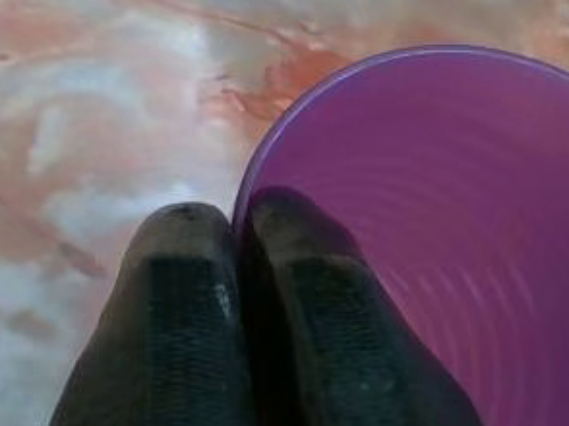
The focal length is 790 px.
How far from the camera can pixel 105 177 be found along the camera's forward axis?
195mm

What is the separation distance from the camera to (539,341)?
13.8 cm

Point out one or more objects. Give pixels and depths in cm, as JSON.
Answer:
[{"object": "cup", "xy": [508, 328], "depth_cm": 14.1}]

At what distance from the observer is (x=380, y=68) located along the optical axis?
0.115m

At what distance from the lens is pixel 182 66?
22.1cm

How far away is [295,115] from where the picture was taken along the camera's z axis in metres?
0.108

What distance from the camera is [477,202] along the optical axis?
13.6cm

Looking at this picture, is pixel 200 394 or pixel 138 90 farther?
pixel 138 90

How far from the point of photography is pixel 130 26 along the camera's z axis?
22.2 cm

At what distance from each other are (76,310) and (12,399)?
0.080ft

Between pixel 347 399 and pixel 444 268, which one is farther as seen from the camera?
pixel 444 268

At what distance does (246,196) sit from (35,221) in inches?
3.97

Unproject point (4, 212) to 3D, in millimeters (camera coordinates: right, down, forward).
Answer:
(-67, 0, 182)

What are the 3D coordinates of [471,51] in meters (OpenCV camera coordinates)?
(0.026, -0.023, 0.114)

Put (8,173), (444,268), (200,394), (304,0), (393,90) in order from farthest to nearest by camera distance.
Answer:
1. (304,0)
2. (8,173)
3. (444,268)
4. (393,90)
5. (200,394)

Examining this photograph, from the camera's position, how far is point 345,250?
0.078m

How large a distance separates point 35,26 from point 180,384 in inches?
6.90
